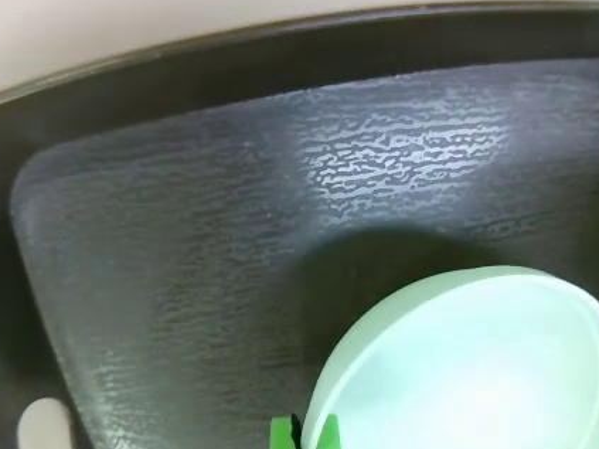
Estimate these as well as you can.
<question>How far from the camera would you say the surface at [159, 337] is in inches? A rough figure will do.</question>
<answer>about 7 in</answer>
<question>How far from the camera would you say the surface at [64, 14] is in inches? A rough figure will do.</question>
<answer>about 6 in</answer>
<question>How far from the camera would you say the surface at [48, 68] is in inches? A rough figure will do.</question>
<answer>about 6 in</answer>
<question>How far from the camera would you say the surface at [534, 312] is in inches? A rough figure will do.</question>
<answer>about 6 in</answer>
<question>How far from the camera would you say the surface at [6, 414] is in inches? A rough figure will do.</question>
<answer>about 6 in</answer>
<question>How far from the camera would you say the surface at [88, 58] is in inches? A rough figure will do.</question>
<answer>about 6 in</answer>
